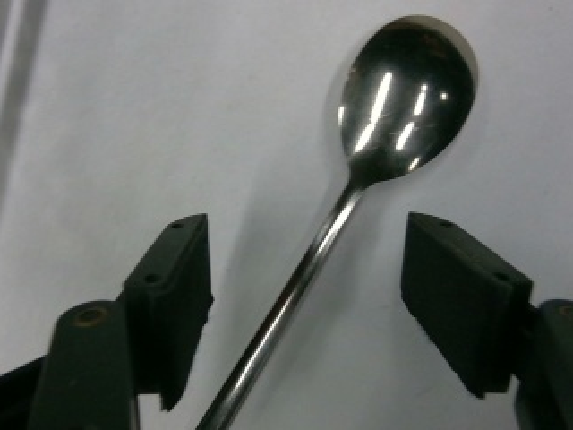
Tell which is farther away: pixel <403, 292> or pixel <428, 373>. Pixel <428, 373>.
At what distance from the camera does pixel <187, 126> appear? 4.9 inches.
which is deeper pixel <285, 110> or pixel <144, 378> Pixel <285, 110>.
